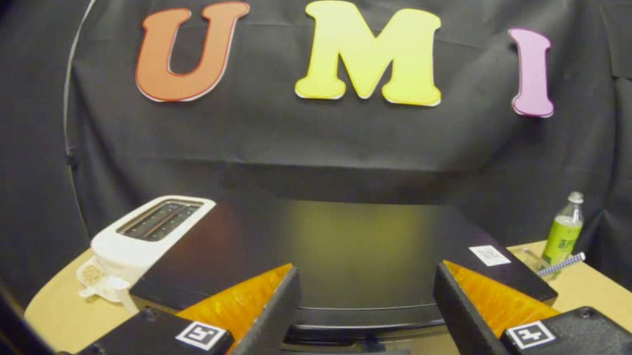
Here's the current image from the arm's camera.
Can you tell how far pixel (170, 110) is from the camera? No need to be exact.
About 23 inches
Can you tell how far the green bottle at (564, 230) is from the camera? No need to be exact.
About 13 inches
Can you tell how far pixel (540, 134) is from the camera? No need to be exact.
About 22 inches
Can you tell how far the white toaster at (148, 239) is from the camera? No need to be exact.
About 11 inches
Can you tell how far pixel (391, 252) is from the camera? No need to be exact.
About 9 inches
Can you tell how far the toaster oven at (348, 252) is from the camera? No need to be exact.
About 9 inches
